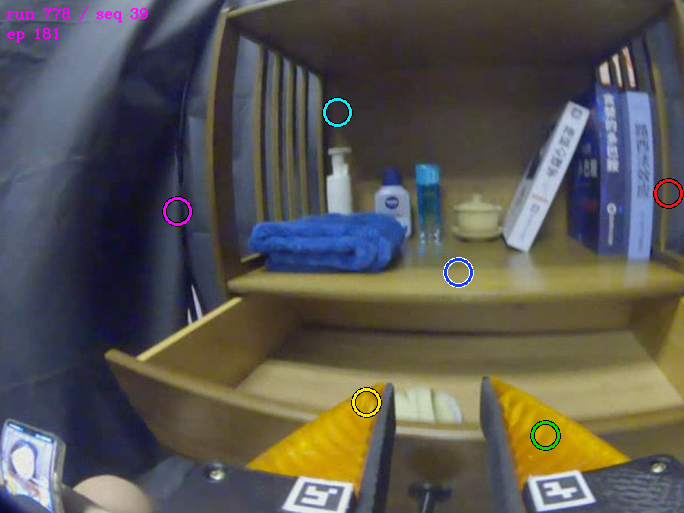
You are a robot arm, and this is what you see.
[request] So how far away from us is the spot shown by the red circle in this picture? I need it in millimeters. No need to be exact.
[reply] 313 mm
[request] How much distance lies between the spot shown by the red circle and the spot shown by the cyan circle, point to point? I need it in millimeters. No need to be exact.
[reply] 612 mm
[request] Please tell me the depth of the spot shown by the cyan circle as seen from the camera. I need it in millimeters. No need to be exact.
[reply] 699 mm
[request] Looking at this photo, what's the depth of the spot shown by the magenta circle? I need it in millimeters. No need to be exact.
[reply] 853 mm
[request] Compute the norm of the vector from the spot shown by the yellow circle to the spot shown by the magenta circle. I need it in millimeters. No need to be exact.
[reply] 862 mm
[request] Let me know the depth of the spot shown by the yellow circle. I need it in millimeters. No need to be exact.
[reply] 123 mm
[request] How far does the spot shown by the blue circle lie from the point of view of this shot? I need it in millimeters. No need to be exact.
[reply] 406 mm
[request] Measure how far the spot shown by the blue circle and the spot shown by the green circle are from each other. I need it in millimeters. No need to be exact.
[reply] 333 mm
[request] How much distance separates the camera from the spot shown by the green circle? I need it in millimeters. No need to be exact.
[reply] 84 mm
